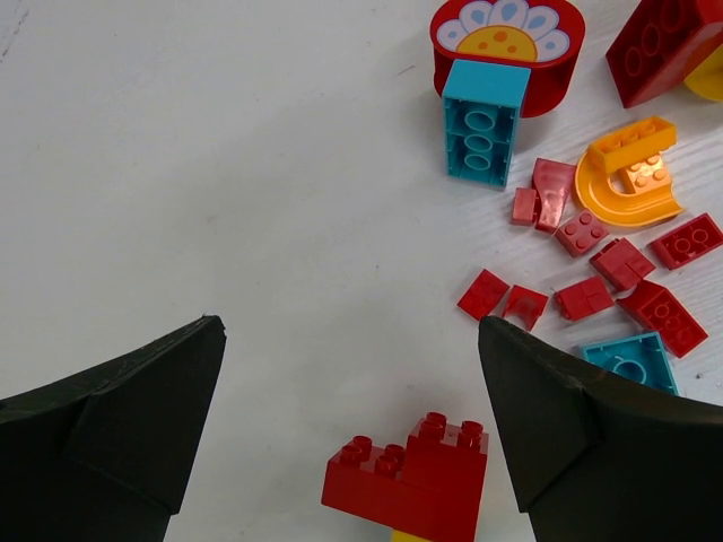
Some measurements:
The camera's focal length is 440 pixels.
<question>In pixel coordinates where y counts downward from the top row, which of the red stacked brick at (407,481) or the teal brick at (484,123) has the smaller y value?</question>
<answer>The teal brick.</answer>
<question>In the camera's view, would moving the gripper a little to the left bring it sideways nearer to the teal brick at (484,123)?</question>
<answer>No.</answer>
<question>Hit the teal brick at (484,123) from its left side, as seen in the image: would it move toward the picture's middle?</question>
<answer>No.</answer>
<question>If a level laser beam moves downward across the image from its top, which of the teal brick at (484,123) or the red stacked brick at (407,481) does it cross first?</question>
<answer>The teal brick.</answer>
